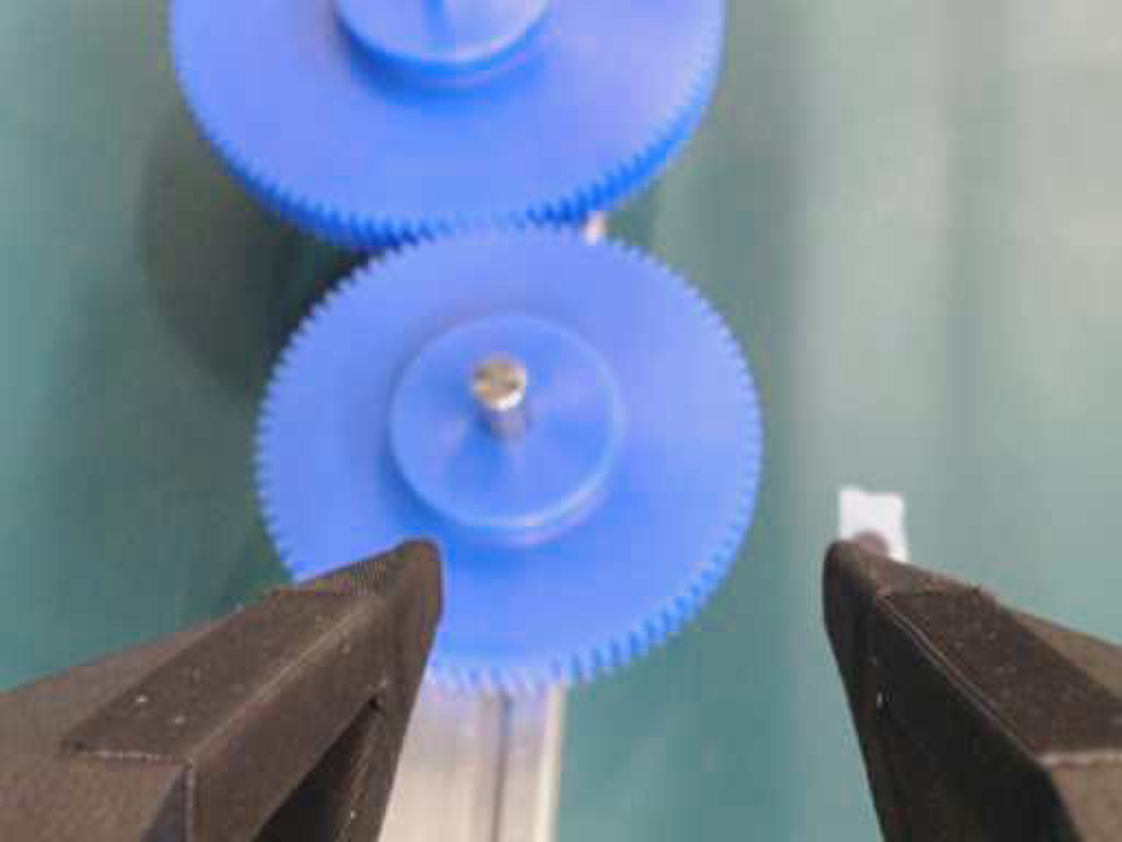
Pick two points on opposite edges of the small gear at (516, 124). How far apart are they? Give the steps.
True size ≈ 13.3 cm
Endpoints: (198, 124), (697, 124)
Size in the image = 697 - 198 = 499 px
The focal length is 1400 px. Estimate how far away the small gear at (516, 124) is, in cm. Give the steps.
Depth = focal length · true size / size in the image = 1400 · 13.3 / 499 = 37.3 cm
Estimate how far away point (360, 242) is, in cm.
36.7
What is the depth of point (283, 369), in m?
0.336
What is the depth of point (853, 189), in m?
0.418
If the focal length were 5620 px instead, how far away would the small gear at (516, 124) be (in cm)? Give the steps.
Depth = focal length · true size / size in the image = 5620 · 13.3 / 499 = 149.8 cm
